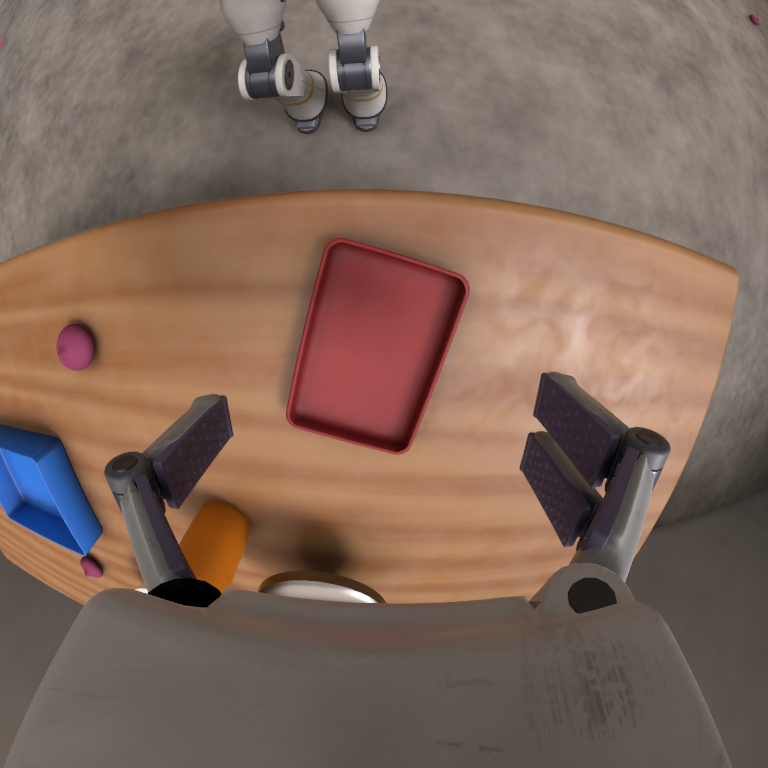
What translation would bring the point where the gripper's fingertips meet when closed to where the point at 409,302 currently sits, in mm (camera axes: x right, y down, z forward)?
(18, -66, 84)

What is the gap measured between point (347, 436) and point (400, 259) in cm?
12.4

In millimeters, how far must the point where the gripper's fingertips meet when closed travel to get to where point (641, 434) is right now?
90

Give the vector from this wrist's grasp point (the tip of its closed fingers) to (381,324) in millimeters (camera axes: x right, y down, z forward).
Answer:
(0, -52, 90)

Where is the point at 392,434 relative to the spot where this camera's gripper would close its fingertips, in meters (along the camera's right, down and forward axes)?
(0.008, 0.023, 0.121)

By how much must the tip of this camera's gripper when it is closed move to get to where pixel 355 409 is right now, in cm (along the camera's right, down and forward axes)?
(-1.9, 0.4, 11.3)

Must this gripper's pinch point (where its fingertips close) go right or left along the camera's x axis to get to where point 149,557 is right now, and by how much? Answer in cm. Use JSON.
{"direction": "left", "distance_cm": 4.8}

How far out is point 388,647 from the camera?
0.030 meters

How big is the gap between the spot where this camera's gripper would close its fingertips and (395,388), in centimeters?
10.8

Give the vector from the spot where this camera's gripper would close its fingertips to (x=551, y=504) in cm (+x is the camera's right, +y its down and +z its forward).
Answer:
(6.1, 2.8, -2.3)

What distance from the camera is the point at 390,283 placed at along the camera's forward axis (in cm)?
21.0

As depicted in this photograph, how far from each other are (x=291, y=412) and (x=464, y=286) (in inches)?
5.58

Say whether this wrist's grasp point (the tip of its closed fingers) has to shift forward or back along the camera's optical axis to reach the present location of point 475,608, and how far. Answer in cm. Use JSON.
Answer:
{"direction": "back", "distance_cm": 9.1}

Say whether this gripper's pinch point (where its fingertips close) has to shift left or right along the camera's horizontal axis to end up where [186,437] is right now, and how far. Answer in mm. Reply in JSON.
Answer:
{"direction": "left", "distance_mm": 61}

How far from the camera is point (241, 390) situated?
24.1cm

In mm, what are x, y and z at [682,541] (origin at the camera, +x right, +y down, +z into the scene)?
(1719, 907, 1305)

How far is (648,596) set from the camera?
1.056 meters

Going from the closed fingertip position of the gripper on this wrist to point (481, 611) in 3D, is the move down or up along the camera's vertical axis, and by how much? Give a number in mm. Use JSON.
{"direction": "down", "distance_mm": 16}

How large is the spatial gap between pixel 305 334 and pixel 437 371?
0.086 metres

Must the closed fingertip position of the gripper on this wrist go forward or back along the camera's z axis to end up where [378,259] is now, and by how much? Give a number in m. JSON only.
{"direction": "forward", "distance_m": 0.074}
